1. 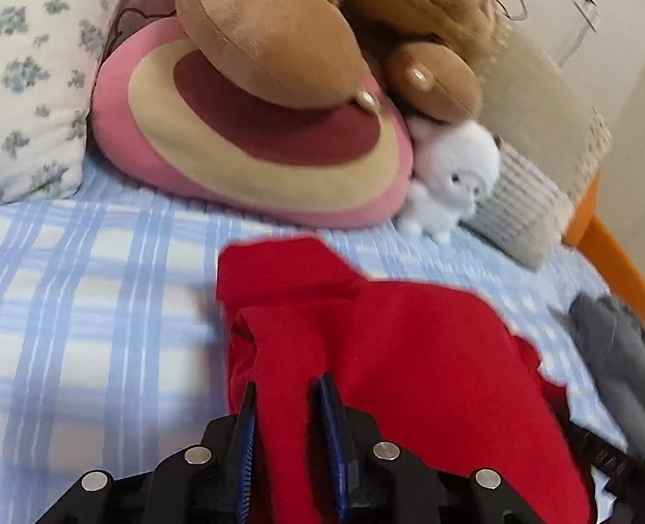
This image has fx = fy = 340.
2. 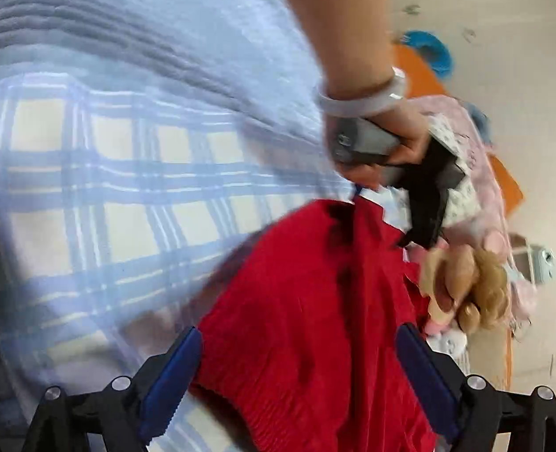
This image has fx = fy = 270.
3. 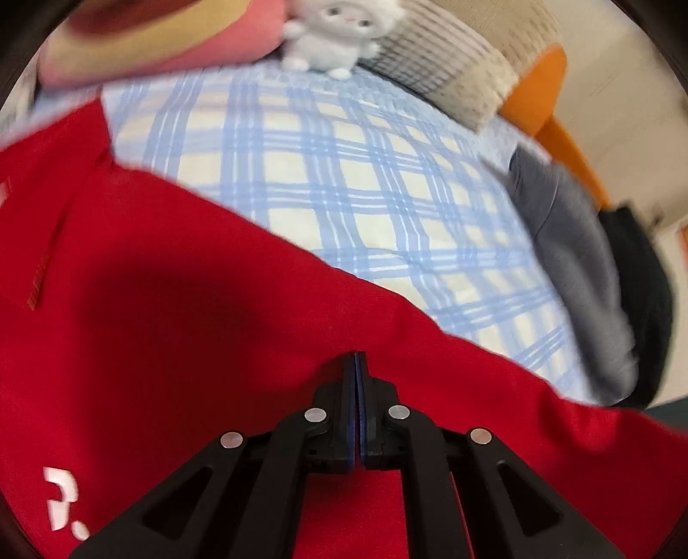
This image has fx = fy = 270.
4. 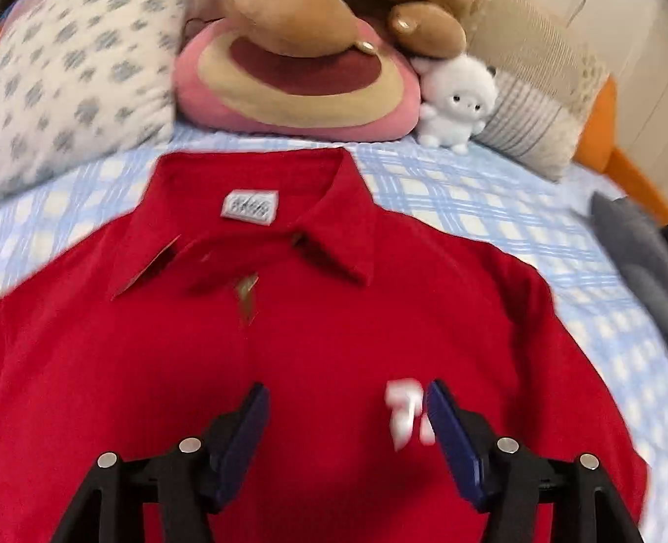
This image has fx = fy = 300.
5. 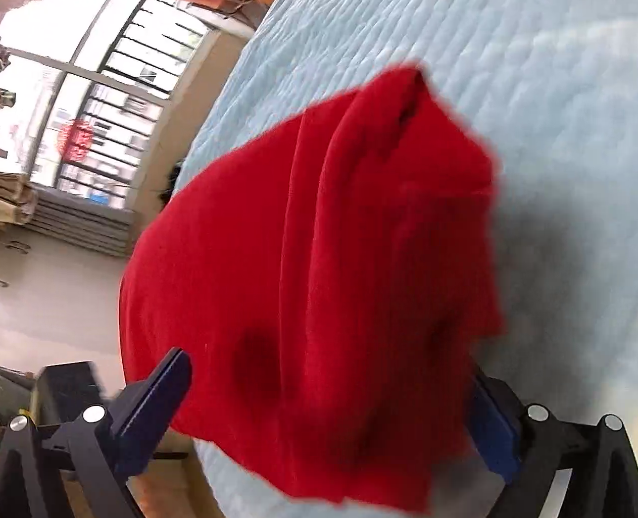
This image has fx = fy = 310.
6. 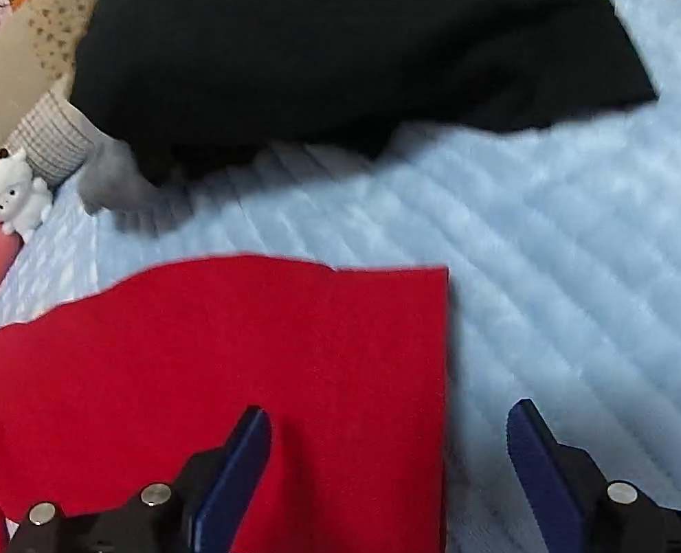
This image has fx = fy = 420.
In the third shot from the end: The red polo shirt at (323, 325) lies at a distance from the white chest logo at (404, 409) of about 0.060 m.
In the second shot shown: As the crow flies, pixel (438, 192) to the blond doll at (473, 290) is 0.765 m.
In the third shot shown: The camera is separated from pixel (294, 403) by 0.108 m.
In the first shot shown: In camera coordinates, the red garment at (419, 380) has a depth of 0.120 m.
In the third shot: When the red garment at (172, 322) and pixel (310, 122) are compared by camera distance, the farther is pixel (310, 122).
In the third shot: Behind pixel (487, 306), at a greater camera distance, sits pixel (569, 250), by 0.048 m.
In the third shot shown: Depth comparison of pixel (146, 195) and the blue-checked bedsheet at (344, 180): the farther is the blue-checked bedsheet at (344, 180).
